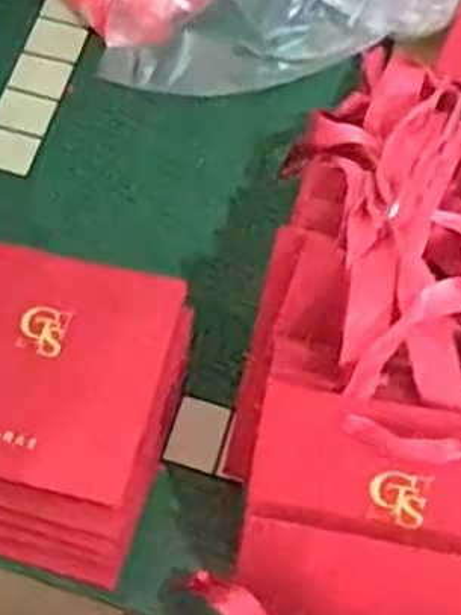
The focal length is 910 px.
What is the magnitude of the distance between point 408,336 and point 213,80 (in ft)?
0.87

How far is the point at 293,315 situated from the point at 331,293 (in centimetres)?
2.5

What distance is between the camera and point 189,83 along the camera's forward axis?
2.007ft

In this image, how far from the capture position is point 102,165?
1.941ft

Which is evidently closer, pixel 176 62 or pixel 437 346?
pixel 437 346

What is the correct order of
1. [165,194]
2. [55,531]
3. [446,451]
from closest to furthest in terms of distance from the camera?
[446,451]
[55,531]
[165,194]

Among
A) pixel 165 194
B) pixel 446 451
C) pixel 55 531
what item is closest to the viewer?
pixel 446 451

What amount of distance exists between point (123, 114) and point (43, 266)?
0.14 metres

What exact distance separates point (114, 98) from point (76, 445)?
0.25 m

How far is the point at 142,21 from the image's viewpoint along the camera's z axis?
612 mm

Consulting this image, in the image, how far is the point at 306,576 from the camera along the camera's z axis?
0.47 meters

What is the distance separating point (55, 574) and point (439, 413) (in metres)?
0.21

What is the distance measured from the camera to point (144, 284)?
51.6 centimetres

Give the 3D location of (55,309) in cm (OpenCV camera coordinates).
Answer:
(-9.9, 0.1, 51.0)

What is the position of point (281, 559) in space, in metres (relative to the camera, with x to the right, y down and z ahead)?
(0.026, 0.130, 0.475)

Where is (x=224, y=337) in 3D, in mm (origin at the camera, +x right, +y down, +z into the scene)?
(-4, 19, 567)

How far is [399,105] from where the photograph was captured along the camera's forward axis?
1.731 feet

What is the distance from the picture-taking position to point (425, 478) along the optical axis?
43.5 cm

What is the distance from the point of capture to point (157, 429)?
498 millimetres

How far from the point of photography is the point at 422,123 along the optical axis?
0.51 m

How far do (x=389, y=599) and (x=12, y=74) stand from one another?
0.40m

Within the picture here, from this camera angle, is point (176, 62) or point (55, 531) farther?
point (176, 62)
